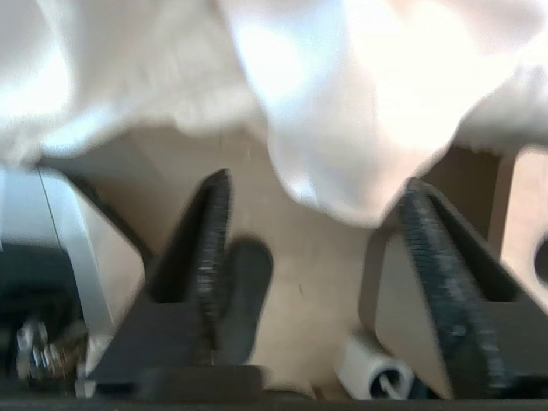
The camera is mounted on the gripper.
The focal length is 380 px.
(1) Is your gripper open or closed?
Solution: It is open.
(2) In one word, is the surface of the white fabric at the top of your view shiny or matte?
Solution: Shiny
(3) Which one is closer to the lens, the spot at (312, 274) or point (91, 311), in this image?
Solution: Point (91, 311).
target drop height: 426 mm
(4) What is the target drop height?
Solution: The target drop height is 426 mm.
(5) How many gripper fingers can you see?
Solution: You can see two gripper fingers.
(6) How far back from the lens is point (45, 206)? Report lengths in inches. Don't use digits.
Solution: Twenty inches.
